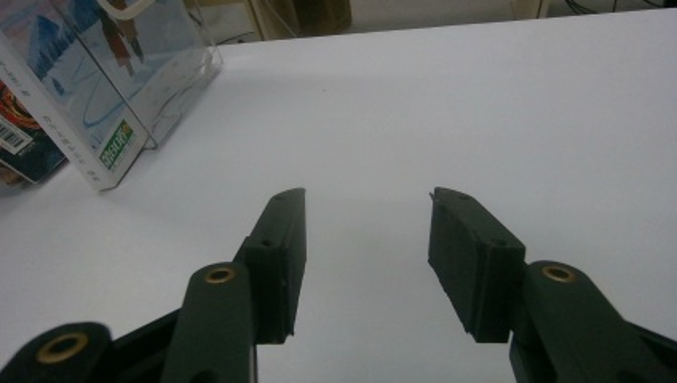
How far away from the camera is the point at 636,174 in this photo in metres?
0.197

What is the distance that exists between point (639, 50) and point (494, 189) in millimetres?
192

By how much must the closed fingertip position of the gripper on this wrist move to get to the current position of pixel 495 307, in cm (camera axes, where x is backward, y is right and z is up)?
(3.9, 2.4, -1.8)

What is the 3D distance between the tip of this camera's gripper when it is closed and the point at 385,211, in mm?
103

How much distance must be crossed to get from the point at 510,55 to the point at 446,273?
282 millimetres

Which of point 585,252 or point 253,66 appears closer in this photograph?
point 585,252

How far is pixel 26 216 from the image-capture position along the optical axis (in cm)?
27.7

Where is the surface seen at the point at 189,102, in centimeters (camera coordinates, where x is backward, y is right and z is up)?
(-34.6, -14.9, 8.9)

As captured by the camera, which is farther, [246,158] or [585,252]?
[246,158]

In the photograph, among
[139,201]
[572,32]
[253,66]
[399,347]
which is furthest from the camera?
[253,66]

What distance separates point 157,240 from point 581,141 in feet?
0.937

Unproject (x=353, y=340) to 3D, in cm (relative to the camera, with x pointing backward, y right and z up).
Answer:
(-16.5, 0.7, -7.1)

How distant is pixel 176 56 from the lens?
33.5 cm

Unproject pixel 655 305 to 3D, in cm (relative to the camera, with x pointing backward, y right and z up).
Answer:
(-15.1, 13.8, -4.9)

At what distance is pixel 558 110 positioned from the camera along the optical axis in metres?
0.244

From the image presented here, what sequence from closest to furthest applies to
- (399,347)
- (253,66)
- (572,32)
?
(399,347)
(572,32)
(253,66)

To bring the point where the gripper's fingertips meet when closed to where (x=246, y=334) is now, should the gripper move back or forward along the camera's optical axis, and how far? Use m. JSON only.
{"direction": "back", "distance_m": 0.058}

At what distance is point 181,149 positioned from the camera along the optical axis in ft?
0.974

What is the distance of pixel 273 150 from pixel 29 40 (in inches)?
6.30

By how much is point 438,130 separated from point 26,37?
10.45 inches

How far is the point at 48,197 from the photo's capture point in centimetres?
28.8

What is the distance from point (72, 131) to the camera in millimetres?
237

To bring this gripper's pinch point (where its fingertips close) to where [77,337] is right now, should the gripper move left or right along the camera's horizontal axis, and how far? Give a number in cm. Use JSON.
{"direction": "left", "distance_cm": 5.1}

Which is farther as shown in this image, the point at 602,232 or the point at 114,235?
the point at 114,235

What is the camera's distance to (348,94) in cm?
30.5

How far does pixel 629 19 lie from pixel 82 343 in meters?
0.425

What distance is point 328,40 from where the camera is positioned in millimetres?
386
